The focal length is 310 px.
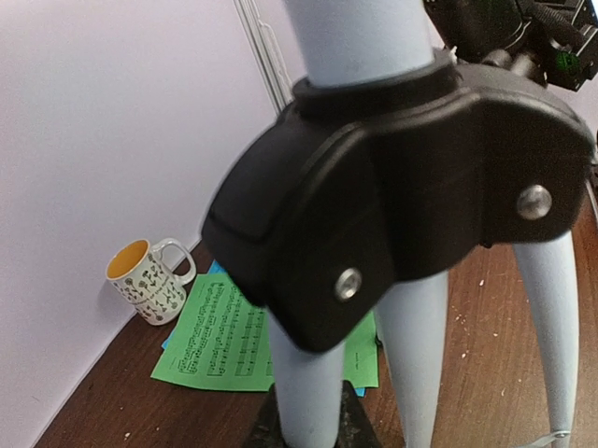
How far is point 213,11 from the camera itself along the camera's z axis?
59.8 centimetres

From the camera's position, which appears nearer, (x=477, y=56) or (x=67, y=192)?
(x=477, y=56)

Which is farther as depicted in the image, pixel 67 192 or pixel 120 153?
pixel 120 153

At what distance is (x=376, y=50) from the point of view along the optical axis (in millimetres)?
40

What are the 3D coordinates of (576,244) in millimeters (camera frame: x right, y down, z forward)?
(379, 15, 331)

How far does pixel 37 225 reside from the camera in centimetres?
37.4

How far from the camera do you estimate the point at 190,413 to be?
1.077ft

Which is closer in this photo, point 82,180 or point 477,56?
point 477,56

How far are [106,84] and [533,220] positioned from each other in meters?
0.618

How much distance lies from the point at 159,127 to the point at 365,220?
61.7 cm

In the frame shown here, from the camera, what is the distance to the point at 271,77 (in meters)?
0.769

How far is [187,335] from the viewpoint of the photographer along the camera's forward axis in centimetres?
42.4

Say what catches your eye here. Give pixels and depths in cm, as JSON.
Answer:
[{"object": "black hub", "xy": [392, 187], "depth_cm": 4.7}]

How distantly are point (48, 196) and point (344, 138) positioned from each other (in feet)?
1.790

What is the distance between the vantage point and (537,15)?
12.5 cm

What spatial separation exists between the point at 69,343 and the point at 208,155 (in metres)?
0.478

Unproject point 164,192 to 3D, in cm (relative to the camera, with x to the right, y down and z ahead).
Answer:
(-28.2, -8.1, 57.7)

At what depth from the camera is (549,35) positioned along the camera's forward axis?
13.0cm
